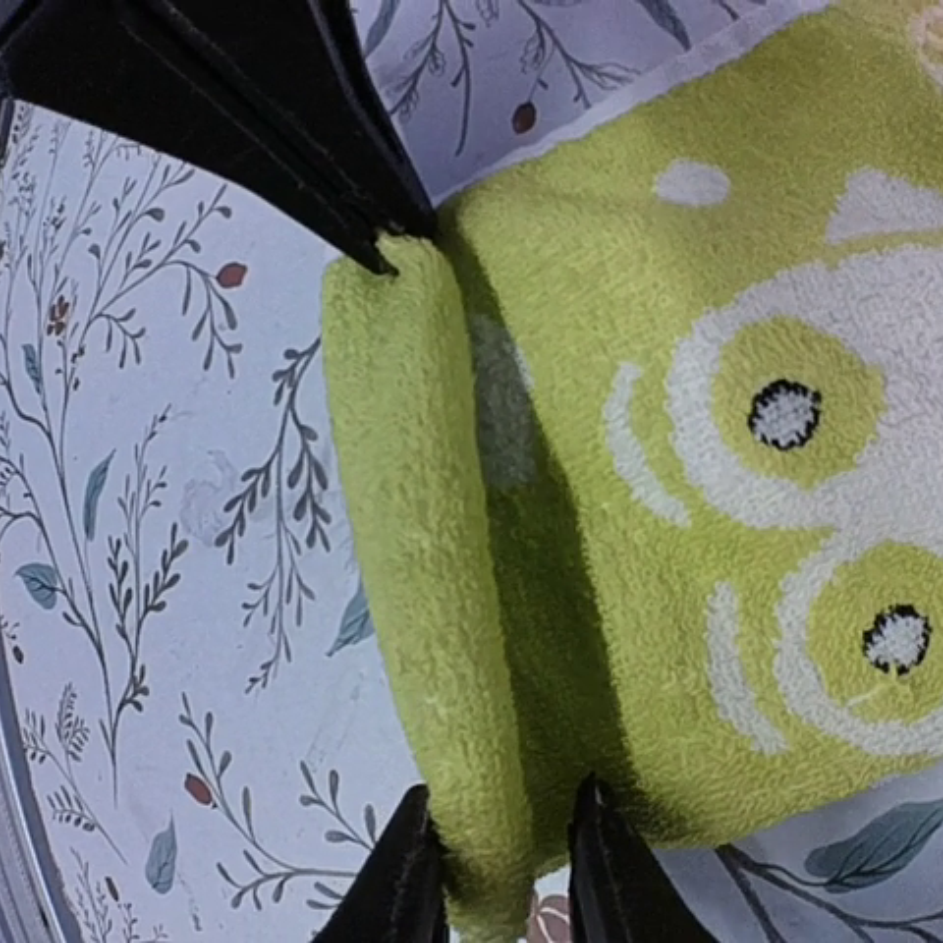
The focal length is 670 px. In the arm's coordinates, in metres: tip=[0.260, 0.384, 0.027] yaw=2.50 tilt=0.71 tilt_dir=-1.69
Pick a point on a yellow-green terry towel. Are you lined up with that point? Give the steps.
Yellow-green terry towel: pixel (727, 427)
Where the gripper would land if lowered straight down: (506, 809)
Error right in the picture ≈ 0.034 m
Error up in the picture ≈ 0.057 m
Picture right, in the arm's axes = (cos(yaw), sin(yaw)) = (cos(2.50), sin(2.50)) = (-0.801, 0.598)
Picture up, in the arm's axes = (-sin(yaw), cos(yaw)) = (-0.598, -0.801)
Move = error right · picture right + error up · picture up = 0.034 · (-0.801, 0.598) + 0.057 · (-0.598, -0.801) = (-0.061, -0.025) m
Goal = tip + move = (0.260, 0.384) + (-0.061, -0.025) = (0.199, 0.359) m
Length of the move = √((-0.061)² + (-0.025)²) = 0.066 m
Lined up (within 0.02 m)? 0.066 ≥ 0.02, so no
